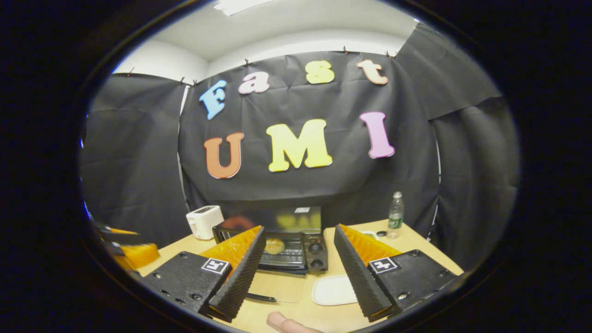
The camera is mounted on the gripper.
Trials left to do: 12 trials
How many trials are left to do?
There are 12 trials left to do.
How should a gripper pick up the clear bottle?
Grip its sides gently, keeping it upright.
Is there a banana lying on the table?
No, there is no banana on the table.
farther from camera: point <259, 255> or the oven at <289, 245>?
the oven at <289, 245>
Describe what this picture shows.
A fisheye view shows two gripper jaws over a light wooden table with a black appliance, a bottle and a few other items, in front of a black curtain hung with colourful letters.
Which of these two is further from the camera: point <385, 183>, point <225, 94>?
point <225, 94>
